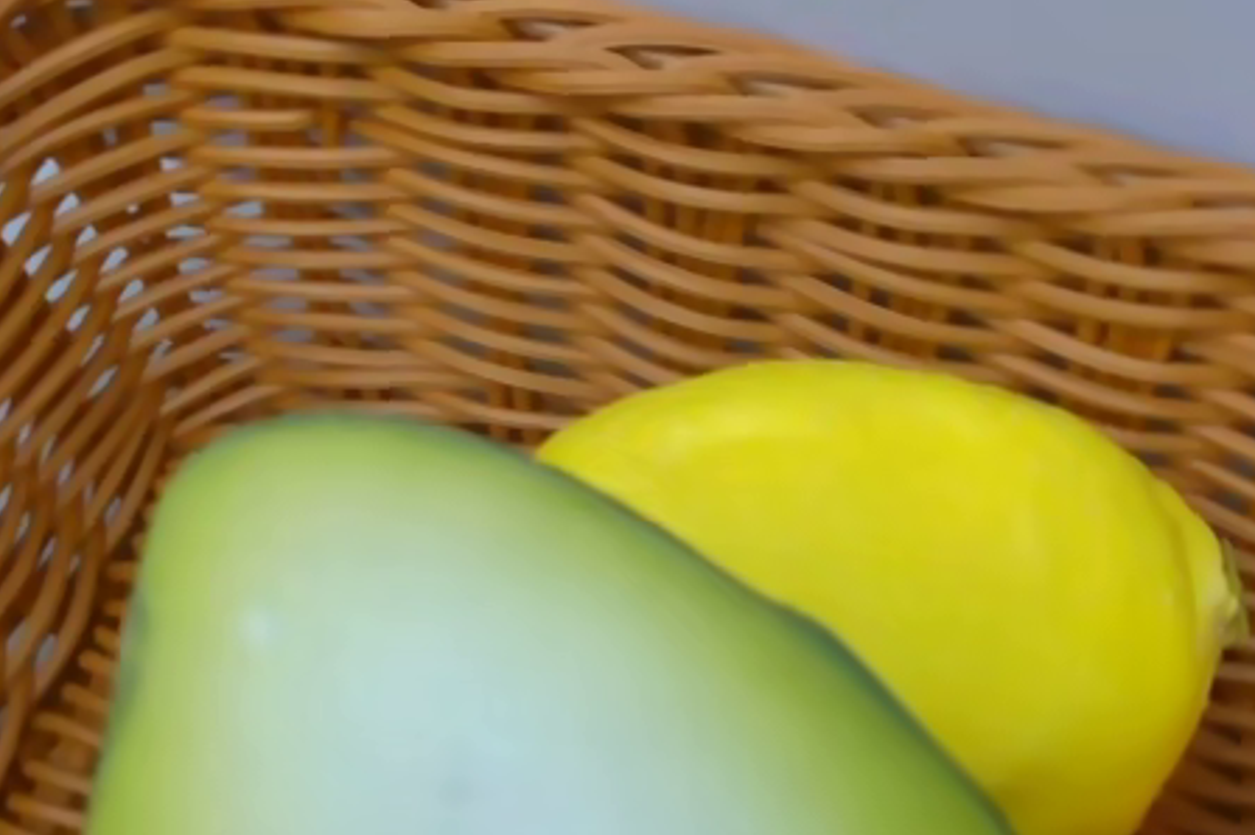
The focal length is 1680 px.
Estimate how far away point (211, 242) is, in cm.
21.5
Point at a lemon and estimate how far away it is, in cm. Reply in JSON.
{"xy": [934, 587], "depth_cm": 15.9}
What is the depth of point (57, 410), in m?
0.213
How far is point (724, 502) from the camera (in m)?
0.160
